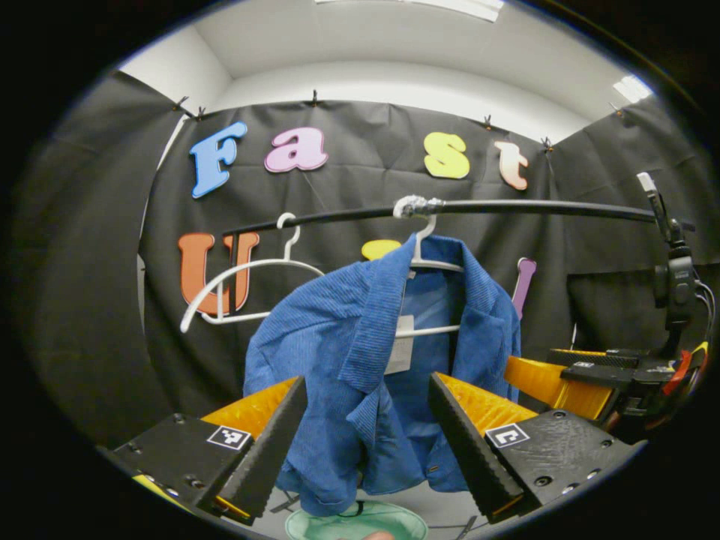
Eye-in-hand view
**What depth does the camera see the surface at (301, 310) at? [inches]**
9.1

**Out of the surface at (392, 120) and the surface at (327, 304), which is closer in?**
surface at (327, 304)

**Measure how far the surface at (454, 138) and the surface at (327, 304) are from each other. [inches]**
33.7

